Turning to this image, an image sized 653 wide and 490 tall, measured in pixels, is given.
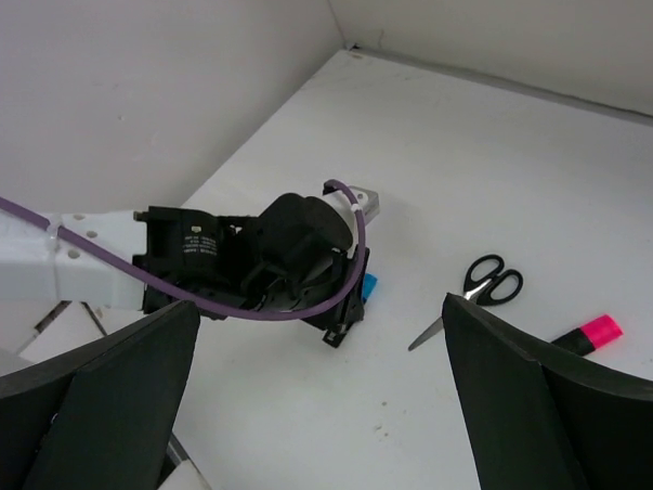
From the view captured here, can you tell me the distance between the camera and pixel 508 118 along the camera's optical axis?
63.3 cm

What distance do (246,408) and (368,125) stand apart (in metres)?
0.488

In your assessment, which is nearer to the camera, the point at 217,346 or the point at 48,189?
the point at 217,346

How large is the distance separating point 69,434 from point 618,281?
0.528 m

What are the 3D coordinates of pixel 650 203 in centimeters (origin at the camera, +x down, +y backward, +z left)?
(-4.9, -49.0, -38.0)

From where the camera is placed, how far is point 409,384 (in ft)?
1.578

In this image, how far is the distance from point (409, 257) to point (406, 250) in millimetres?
11

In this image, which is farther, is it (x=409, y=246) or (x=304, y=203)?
(x=409, y=246)

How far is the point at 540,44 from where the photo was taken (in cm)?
60.2

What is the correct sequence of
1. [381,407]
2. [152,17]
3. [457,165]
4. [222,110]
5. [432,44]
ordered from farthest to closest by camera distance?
[222,110], [432,44], [152,17], [457,165], [381,407]

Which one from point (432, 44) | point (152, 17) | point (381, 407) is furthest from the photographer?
point (432, 44)

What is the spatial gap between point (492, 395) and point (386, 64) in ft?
2.639

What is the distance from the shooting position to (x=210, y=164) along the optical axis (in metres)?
0.850

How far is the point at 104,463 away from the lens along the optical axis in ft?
0.293

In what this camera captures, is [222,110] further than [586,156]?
Yes

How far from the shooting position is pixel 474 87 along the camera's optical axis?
693 mm

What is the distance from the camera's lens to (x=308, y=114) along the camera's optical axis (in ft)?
2.664

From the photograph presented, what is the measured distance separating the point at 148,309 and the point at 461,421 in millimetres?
329

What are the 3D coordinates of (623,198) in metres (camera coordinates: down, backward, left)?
(-0.056, -0.504, -0.357)

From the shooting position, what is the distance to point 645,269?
0.454 m

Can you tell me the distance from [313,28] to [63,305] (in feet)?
2.345

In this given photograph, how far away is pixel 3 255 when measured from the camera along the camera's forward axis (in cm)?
27.6

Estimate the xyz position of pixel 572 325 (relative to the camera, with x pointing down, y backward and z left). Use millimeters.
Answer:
(87, -451, -265)
